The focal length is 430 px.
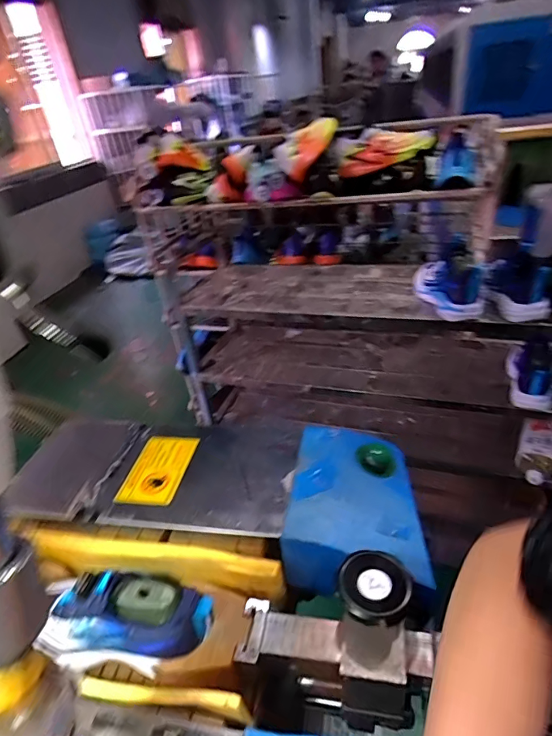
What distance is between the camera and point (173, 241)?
144.6cm

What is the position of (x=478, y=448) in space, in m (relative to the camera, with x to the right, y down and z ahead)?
(0.553, 0.219, 1.176)

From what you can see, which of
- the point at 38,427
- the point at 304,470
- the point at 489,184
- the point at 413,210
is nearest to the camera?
the point at 304,470

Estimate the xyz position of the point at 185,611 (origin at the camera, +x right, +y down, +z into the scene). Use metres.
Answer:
(-0.095, 0.253, 0.448)

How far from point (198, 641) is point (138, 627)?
0.065 metres

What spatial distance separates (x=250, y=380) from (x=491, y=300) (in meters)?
0.608

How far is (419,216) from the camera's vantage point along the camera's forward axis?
1536 mm

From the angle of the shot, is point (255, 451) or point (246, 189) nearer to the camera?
point (255, 451)

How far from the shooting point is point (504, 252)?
156.4 cm

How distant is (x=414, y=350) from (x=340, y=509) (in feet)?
2.387

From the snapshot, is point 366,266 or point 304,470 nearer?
point 304,470

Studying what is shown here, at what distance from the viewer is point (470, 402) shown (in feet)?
3.180

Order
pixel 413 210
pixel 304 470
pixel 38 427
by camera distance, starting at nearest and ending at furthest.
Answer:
pixel 304 470, pixel 38 427, pixel 413 210

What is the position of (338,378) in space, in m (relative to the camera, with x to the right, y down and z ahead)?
(0.162, 0.027, 1.115)

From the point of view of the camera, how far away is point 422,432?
121.1 centimetres

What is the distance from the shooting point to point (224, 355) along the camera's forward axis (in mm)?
1358

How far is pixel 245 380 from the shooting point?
1.168 meters

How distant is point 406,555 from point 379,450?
0.146m

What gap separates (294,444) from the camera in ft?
2.076

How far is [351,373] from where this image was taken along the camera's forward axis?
113.3cm

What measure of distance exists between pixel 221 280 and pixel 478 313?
2.253 ft

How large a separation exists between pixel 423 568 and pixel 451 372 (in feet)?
2.222

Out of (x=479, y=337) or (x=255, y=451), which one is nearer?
(x=255, y=451)
